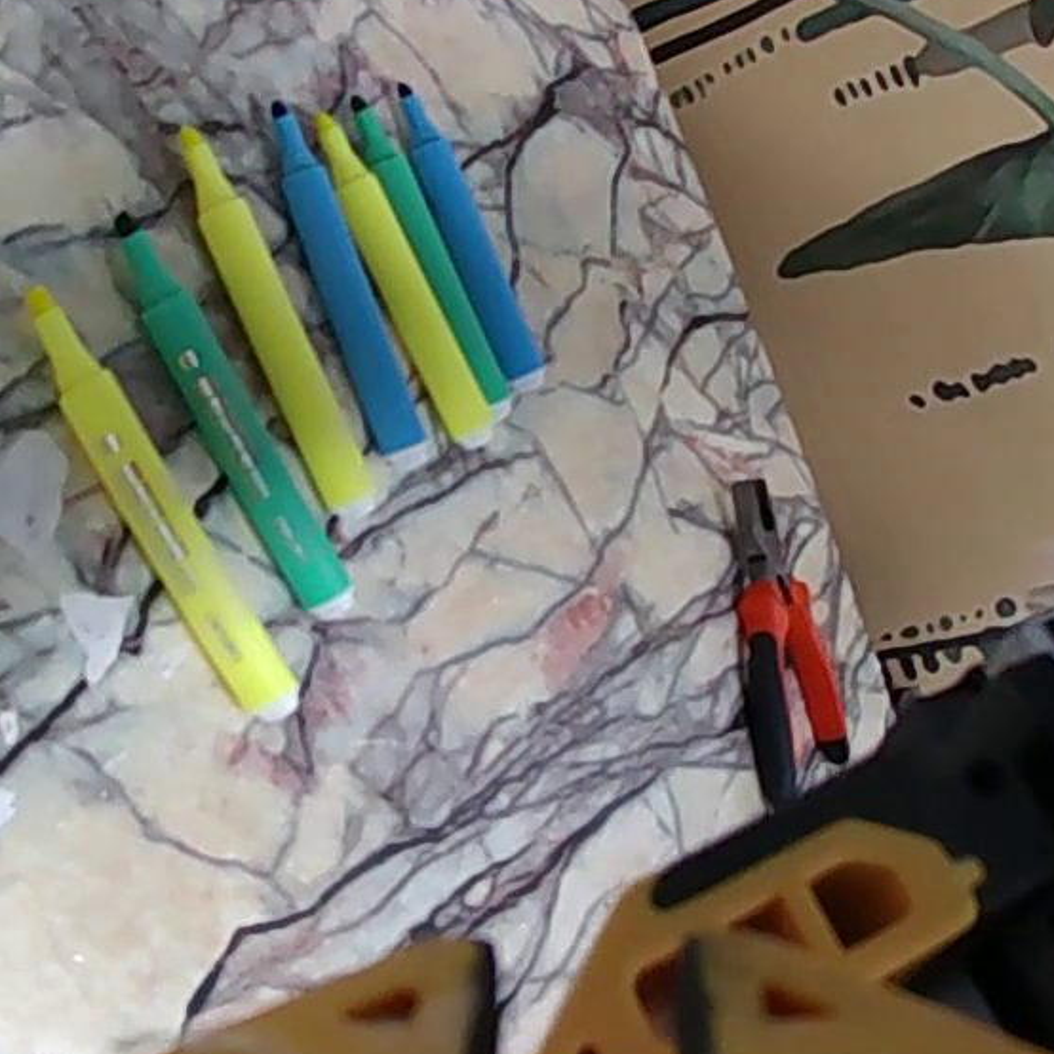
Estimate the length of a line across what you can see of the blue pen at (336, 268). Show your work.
Real size ≈ 12.1 cm
Edge pixels: (274, 103), (410, 463)
Size in the image = √((410 - 274)² + (463 - 103)²) = 385 px
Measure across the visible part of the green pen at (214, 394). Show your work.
Real size ≈ 12.2 cm
Edge pixels: (118, 216), (332, 612)
Size in the image = √((332 - 118)² + (612 - 216)²) = 450 px
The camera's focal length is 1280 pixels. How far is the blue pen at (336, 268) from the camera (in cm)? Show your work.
Distance from the camera = focal length × real size / size in the image = 1280 × 12.1 / 385 = 40.2 cm
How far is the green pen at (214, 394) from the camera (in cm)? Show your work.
Distance from the camera = focal length × real size / size in the image = 1280 × 12.2 / 450 = 34.7 cm
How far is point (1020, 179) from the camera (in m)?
0.718
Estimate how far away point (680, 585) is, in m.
0.547
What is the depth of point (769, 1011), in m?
0.076
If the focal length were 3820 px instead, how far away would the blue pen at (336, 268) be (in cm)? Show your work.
Distance from the camera = focal length × real size / size in the image = 3820 × 12.1 / 385 = 120.1 cm
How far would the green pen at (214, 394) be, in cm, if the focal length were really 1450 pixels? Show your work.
Distance from the camera = focal length × real size / size in the image = 1450 × 12.2 / 450 = 39.3 cm
